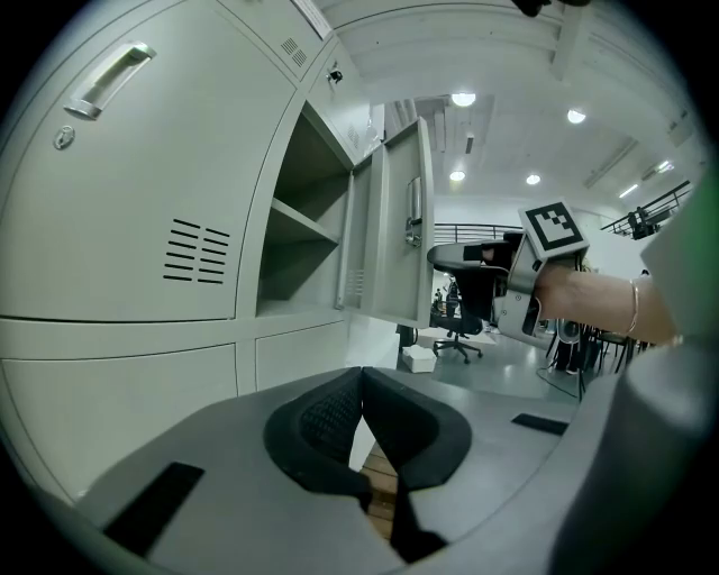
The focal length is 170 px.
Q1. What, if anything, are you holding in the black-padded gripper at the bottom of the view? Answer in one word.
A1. Nothing

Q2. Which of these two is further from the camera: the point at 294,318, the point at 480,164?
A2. the point at 480,164

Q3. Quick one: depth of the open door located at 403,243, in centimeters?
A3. 30.1 cm

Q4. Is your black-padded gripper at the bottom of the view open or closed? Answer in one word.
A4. Closed

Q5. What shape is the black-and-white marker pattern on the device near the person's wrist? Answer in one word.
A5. Square

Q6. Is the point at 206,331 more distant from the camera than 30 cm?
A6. no

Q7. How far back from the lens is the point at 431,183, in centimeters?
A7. 25.7 cm

